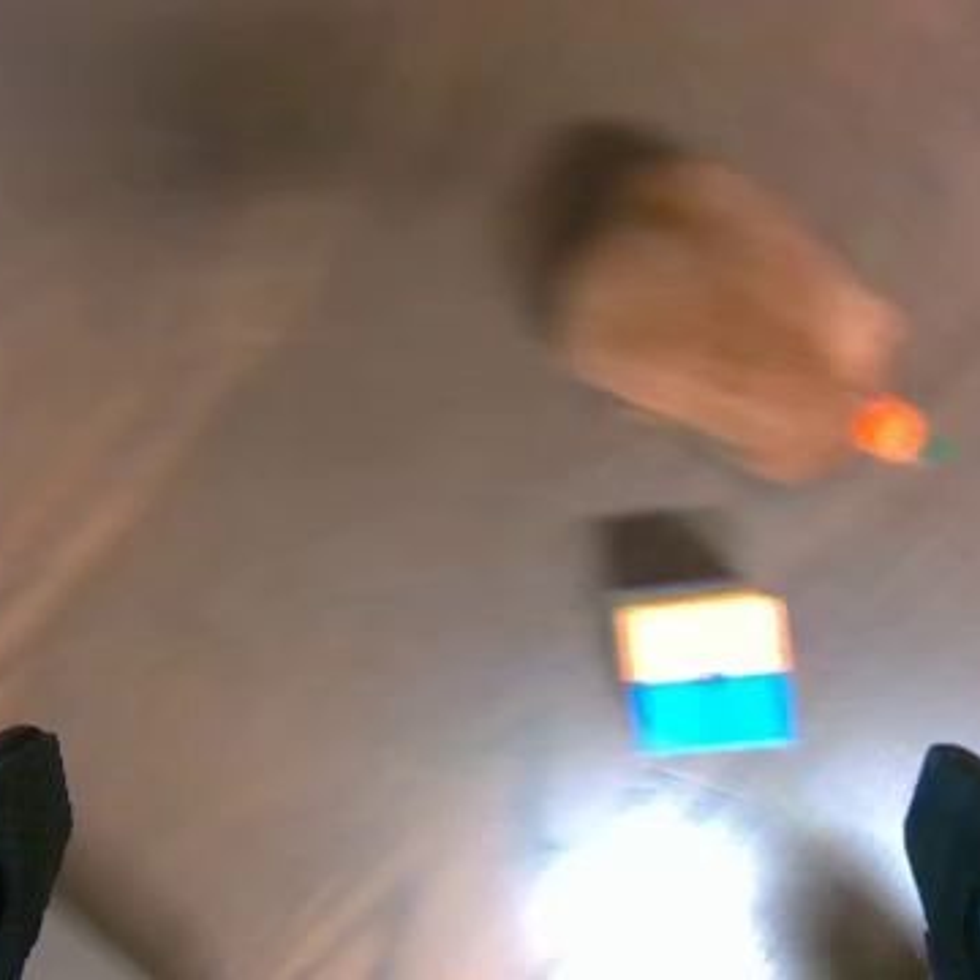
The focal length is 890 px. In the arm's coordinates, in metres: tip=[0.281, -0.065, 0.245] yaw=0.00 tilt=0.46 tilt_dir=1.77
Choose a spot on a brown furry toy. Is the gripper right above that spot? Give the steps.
Brown furry toy: pixel (720, 322)
Spot straight below the gripper: (539, 591)
Gap right in the image ≈ 0.057 m
Gap up in the image ≈ 0.090 m
Image right, in the arm's axes = (cos(yaw), sin(yaw)) = (cos(0.00), sin(0.00)) = (1.000, 0.000)
Image up, in the arm's axes = (-sin(yaw), cos(yaw)) = (0.000, 1.000)
Move = gap right × image right + gap up × image up = 0.057 × (1.000, 0.000) + 0.090 × (0.000, 1.000) = (0.057, 0.090) m
Goal = tip + move = (0.281, -0.065) + (0.057, 0.090) = (0.338, 0.025) m
Length of the move = √(0.057² + 0.090²) = 0.107 m
Lined up (within 0.02 m)? 0.107 ≥ 0.02, so no
